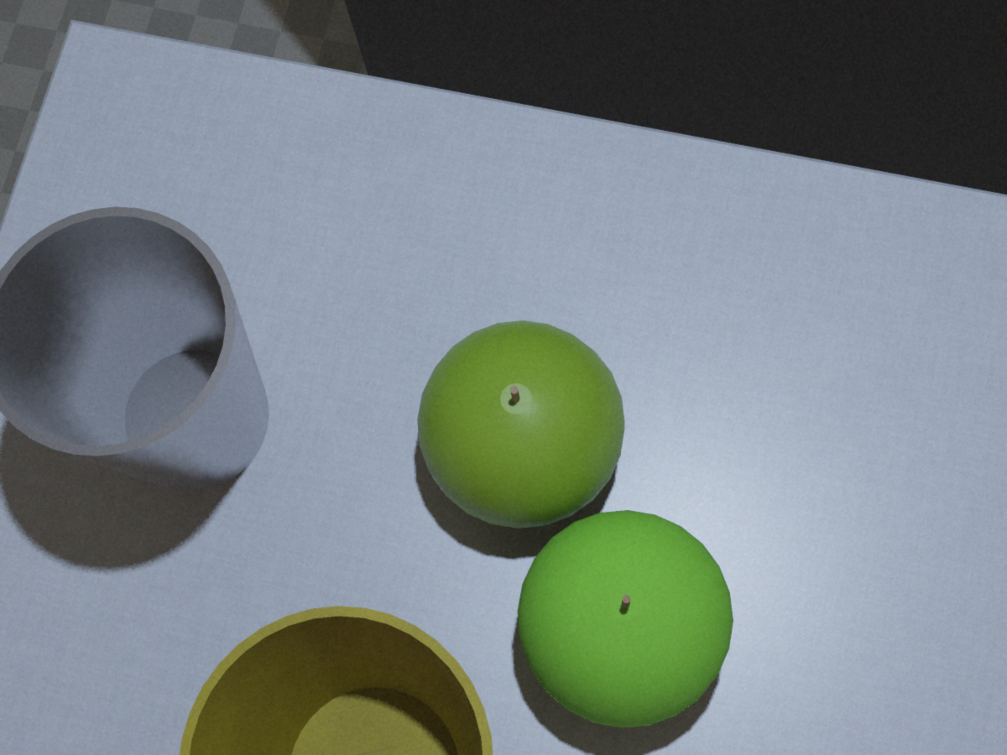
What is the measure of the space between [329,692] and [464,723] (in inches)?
2.49

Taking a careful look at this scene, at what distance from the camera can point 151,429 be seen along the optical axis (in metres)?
0.56

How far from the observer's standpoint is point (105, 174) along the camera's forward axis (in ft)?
1.95

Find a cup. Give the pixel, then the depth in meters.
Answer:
(130, 350), 0.550 meters

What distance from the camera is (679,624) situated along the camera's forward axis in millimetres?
472

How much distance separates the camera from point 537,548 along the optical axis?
54.3 cm

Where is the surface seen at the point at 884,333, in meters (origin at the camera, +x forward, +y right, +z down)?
(0.557, 0.136, -0.016)

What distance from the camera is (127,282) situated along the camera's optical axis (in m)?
0.51

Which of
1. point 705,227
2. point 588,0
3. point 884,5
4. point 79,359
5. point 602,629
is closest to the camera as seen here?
point 602,629

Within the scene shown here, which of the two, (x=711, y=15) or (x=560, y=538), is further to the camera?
(x=711, y=15)

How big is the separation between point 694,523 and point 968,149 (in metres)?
0.58

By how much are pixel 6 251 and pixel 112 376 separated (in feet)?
0.26

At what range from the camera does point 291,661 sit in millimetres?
483

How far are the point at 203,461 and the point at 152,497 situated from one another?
2.25 inches

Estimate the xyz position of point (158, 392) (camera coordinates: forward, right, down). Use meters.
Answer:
(0.564, -0.125, 0.005)

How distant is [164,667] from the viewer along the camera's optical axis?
53.9 centimetres

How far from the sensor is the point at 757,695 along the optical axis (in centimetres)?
52.4

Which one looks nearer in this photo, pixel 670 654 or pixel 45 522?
pixel 670 654
